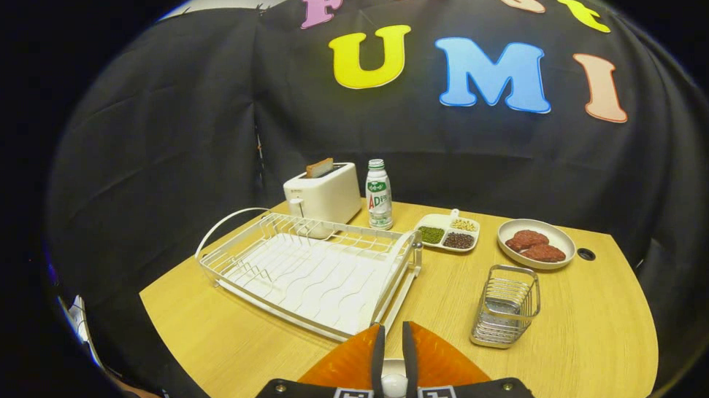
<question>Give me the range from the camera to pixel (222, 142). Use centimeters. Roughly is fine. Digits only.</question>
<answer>88</answer>
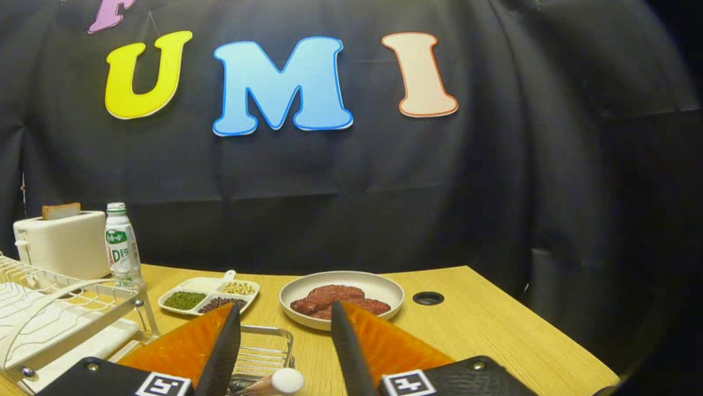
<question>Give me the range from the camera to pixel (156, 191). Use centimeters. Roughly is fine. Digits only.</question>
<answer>63</answer>
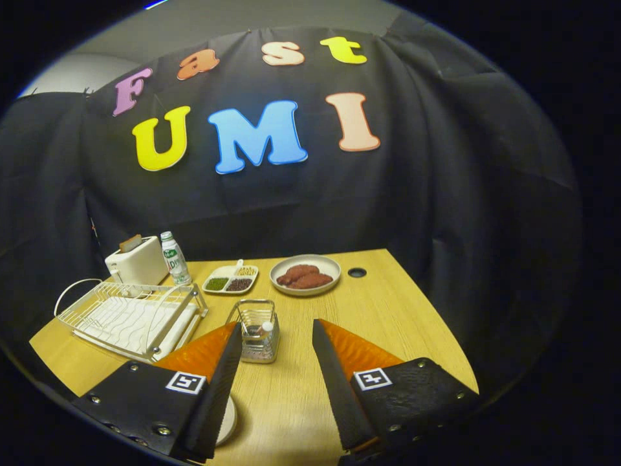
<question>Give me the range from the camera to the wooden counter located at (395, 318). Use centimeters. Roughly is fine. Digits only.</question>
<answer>40</answer>
